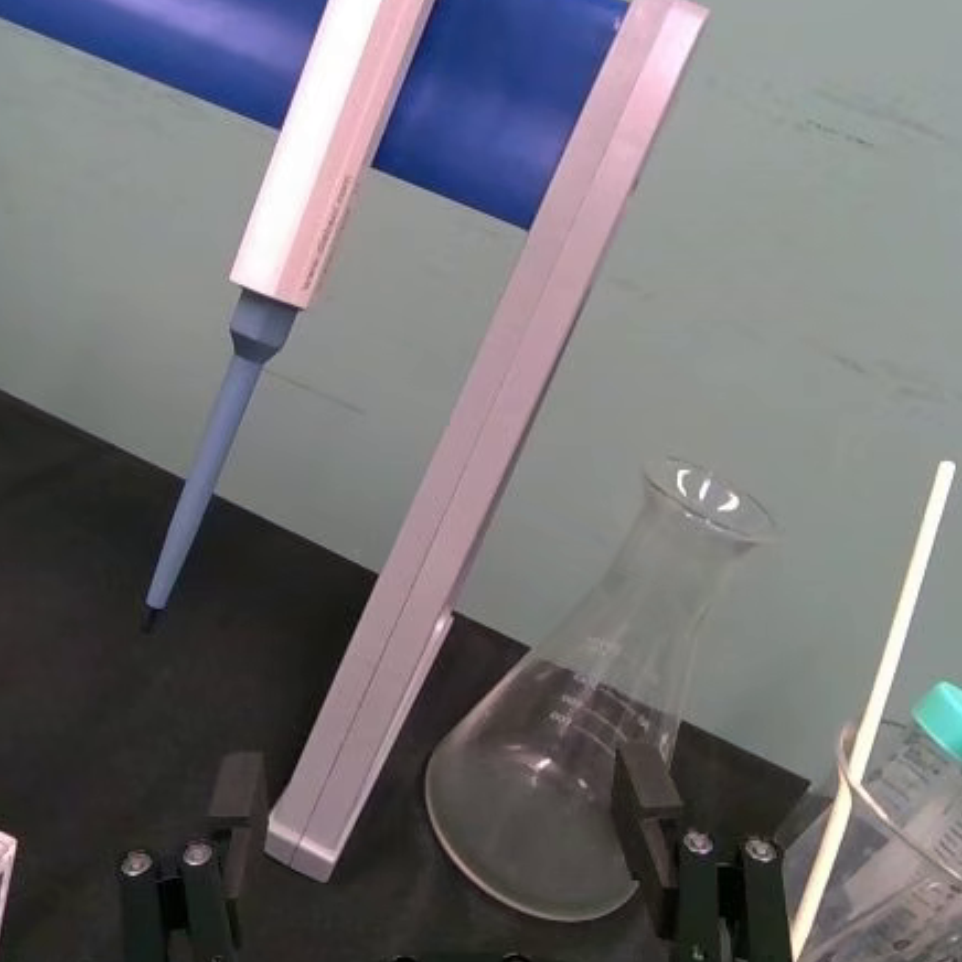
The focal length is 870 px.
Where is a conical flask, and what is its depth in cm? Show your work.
Location: (603, 707)
Edges: (503, 906), (663, 469)
Span in pixels = sqrt((663 - 503)**2 + (906 - 469)**2) = 465 px
Actual span ~ 15.3 cm
Depth = focal length * actual span / span in pixels = 870 * 15.3 / 465 = 28.6 cm
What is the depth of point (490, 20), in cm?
23.8
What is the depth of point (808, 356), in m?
0.581
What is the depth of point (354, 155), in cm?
22.9
